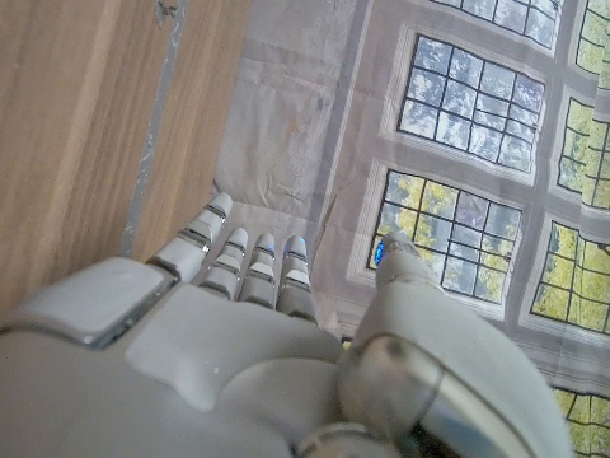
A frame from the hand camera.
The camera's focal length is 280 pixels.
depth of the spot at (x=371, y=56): 51.6 cm.
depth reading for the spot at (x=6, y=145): 9.4 cm.
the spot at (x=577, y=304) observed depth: 60.0 cm.
